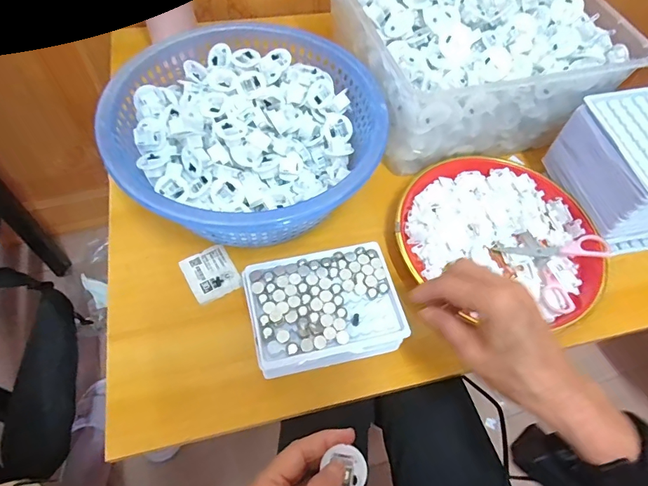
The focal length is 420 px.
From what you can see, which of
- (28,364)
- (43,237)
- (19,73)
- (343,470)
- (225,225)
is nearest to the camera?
(343,470)

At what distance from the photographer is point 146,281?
0.42 metres

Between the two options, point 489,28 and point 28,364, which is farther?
point 28,364

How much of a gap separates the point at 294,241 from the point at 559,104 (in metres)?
0.34

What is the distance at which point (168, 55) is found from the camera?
47.2 centimetres

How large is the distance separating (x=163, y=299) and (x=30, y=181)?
2.134 feet

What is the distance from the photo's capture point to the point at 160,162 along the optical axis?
1.439 feet

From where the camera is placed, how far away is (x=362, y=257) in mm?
399

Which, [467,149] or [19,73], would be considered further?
[19,73]

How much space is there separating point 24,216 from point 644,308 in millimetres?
988

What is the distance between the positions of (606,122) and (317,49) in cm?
31.9

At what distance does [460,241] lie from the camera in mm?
465

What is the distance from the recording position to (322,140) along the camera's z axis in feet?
1.60

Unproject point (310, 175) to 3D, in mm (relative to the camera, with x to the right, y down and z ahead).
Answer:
(-15, -77, 478)

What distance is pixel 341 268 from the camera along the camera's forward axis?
0.39m

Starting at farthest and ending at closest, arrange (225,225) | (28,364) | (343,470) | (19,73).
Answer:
(19,73)
(28,364)
(225,225)
(343,470)

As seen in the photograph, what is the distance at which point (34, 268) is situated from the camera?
961 mm

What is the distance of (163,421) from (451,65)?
1.435 feet

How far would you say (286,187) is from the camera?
18.65 inches

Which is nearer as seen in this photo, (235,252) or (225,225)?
(225,225)

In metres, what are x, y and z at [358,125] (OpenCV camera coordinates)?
(0.039, -0.131, 0.472)

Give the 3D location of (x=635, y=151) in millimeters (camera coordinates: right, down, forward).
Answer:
(311, -91, 421)

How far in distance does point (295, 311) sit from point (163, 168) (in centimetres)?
20.9
